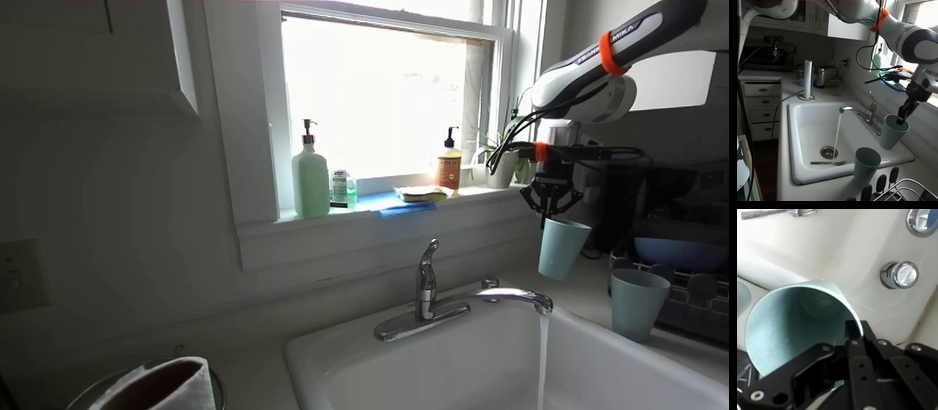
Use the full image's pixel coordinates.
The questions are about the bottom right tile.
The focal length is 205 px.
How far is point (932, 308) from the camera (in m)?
0.35
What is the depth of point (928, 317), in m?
0.35
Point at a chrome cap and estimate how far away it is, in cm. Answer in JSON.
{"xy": [902, 274], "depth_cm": 29.8}
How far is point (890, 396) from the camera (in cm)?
8.6
